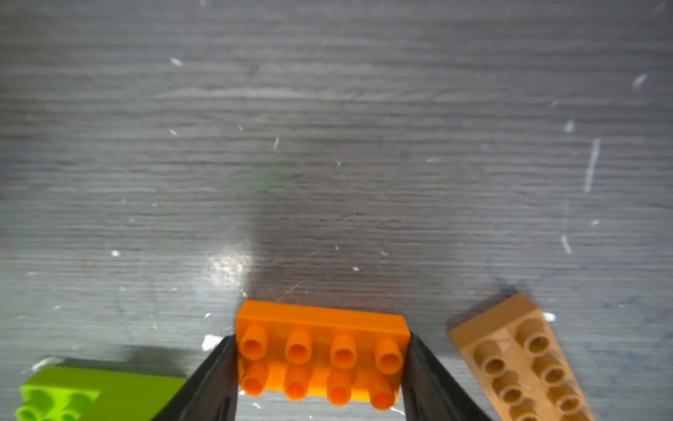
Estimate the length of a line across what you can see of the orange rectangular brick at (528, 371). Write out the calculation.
Real size ≈ 3.0 cm
Edge pixels: (487, 394), (563, 353)
Size in the image = √((563 - 487)² + (394 - 353)²) = 86 px
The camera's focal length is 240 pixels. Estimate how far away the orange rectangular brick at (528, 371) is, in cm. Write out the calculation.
Depth = focal length · real size / size in the image = 240 · 3.0 / 86 = 8.4 cm
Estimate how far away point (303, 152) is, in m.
0.075
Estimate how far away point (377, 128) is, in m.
0.073
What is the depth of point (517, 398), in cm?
8.7
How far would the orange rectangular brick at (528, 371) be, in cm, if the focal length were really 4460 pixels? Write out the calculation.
Depth = focal length · real size / size in the image = 4460 · 3.0 / 86 = 155.6 cm
